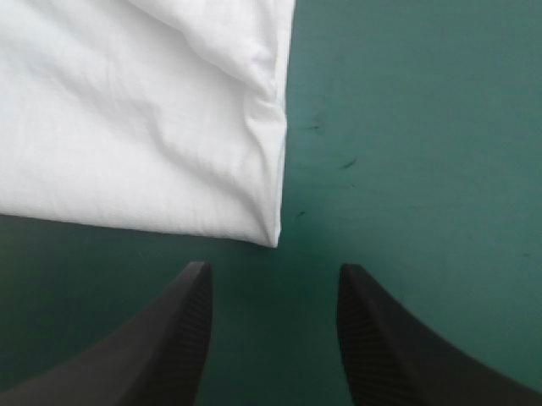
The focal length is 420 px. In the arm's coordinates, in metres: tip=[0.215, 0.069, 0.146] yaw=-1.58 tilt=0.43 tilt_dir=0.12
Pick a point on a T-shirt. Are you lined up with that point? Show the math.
T-shirt: pixel (267, 227)
Spot straight below the gripper: (280, 263)
Gap right in the picture ≈ -0.006 m
Gap up in the picture ≈ 0.017 m
Picture right, in the arm's axes = (cos(yaw), sin(yaw)) = (cos(-1.58), sin(-1.58)) = (-0.009, -1.000)
Picture up, in the arm's axes = (-sin(yaw), cos(yaw)) = (1.000, -0.009)
Move = gap right × picture right + gap up × picture up = -0.006 × (-0.009, -1.000) + 0.017 × (1.000, -0.009) = (0.017, 0.006) m
Goal = tip + move = (0.215, 0.069) + (0.017, 0.006) = (0.232, 0.075) m
Length of the move = √(0.017² + 0.006²) = 0.018 m
Lined up (within 0.02 m)? 0.018 < 0.02, so yes
